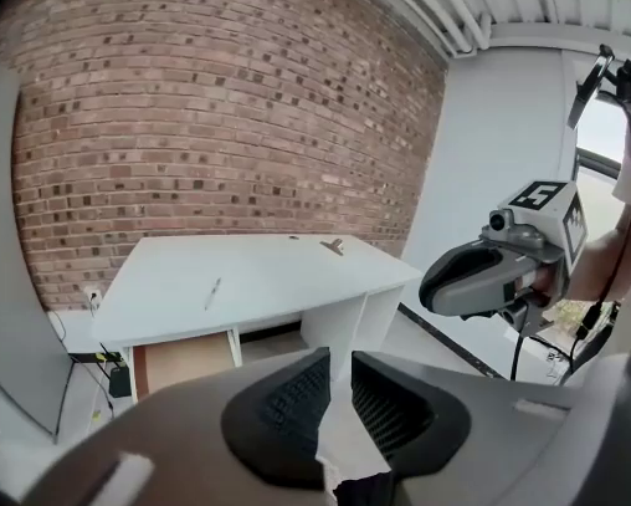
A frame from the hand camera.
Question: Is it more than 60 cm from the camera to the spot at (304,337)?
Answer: Yes.

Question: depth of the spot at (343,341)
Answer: About 91.1 cm from the camera.

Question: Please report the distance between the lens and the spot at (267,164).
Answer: Estimated at 90.3 cm.

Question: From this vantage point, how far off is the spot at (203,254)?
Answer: I'd estimate 68.2 cm.

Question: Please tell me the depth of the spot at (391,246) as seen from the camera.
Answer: Roughly 166.8 cm.

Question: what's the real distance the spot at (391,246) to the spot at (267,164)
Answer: Best guess: 128.7 cm.

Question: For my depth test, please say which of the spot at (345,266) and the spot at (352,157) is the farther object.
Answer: The spot at (352,157) is deeper.

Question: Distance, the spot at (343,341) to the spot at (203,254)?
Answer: About 77.0 cm.

